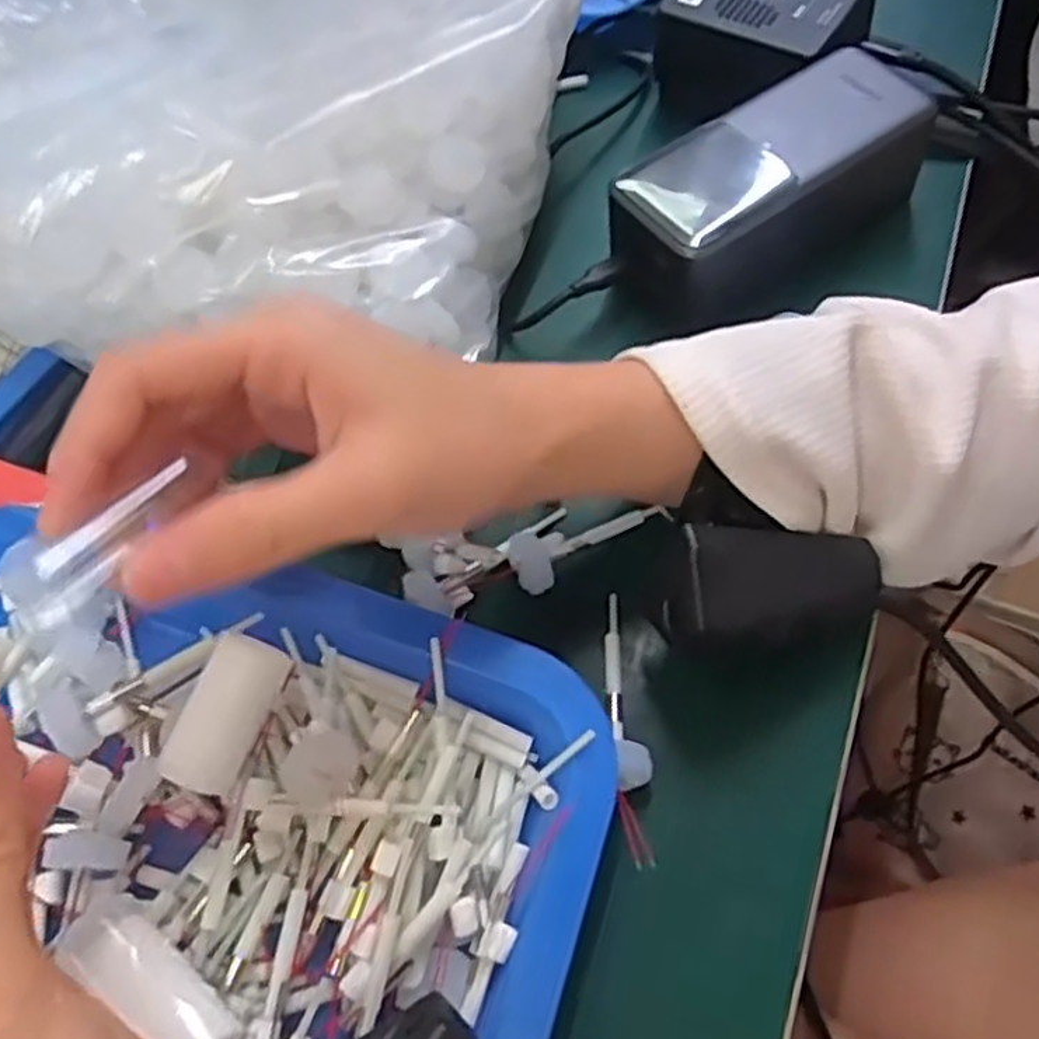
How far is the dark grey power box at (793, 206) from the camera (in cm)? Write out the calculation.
Edges: (627, 287), (924, 85)
Actual size ≈ 14.3 cm
Apparent size = √((924 - 627)² + (287 - 85)²) = 359 px
Focal length ≈ 910 px
Distance from the camera = focal length · actual size / apparent size = 910 · 14.3 / 359 = 36.2 cm
